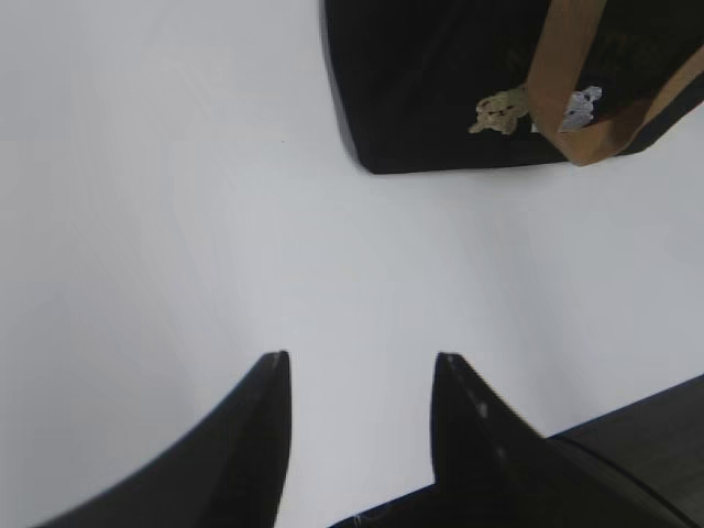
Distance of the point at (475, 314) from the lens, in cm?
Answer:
33.3
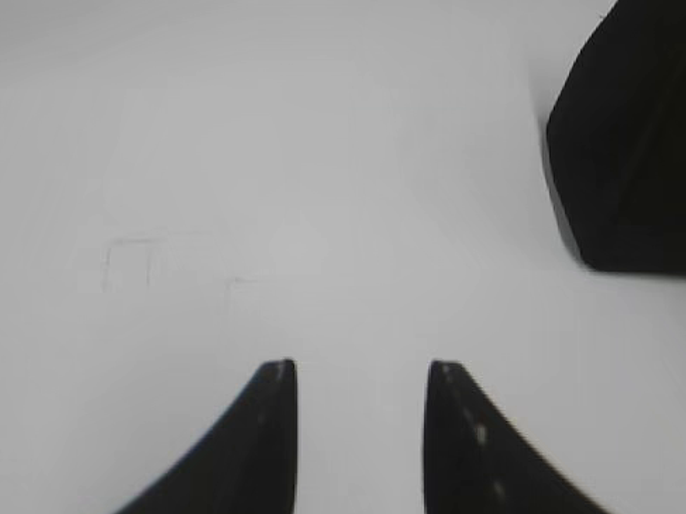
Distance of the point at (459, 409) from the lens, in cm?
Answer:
9.9
